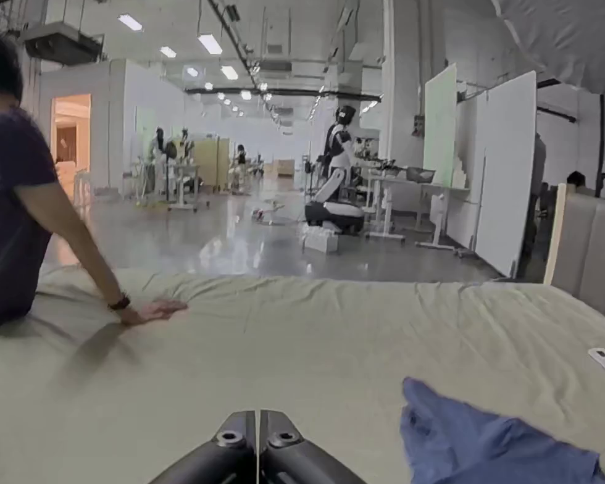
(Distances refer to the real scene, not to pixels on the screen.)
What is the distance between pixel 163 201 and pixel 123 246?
8.369 feet

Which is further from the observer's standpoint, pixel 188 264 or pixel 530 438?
pixel 188 264

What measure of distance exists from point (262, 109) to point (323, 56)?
73.36 inches

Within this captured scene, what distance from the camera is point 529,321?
32.54 inches

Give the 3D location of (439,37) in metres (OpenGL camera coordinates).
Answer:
(2.594, 3.704, -5.504)

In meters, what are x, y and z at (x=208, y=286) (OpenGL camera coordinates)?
(-0.261, -0.123, -0.949)

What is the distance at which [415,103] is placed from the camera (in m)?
5.672

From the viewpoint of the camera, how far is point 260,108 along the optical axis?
6873 millimetres

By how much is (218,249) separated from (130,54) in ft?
19.193

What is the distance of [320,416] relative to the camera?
462 millimetres

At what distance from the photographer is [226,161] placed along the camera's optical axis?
6.611 metres

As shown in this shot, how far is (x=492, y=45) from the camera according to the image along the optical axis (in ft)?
18.742

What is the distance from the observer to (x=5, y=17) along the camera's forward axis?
4.202 m

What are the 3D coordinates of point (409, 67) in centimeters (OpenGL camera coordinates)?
(193.9, 304.5, -558.3)

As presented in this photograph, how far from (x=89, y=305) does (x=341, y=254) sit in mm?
2748

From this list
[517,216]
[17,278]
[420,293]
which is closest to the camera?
[17,278]

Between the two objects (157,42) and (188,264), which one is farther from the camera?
(157,42)

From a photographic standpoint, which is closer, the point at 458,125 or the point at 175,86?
the point at 458,125

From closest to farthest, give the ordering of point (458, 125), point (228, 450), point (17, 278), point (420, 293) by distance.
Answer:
point (228, 450)
point (17, 278)
point (420, 293)
point (458, 125)

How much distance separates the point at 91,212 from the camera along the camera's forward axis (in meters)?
4.864

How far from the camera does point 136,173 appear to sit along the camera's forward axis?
20.535 ft

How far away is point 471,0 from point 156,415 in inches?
311.65

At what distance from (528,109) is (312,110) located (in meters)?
5.006
